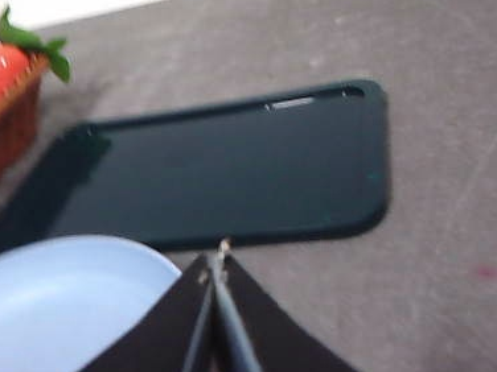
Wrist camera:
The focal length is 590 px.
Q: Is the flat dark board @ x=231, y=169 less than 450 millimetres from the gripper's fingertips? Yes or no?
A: yes
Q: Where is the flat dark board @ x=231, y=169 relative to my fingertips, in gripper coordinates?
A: 13 millimetres right, 79 millimetres down, 249 millimetres forward
